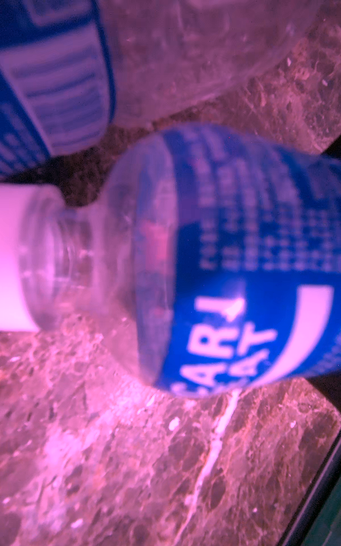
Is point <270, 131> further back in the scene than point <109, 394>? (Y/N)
Y

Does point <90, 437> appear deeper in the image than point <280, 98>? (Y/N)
N

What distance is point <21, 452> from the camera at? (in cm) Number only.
7.1

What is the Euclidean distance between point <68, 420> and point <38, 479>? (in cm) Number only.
2.2

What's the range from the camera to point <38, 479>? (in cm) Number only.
7.2

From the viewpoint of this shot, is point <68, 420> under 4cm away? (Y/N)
N

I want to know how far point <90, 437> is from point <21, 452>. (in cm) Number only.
2.2

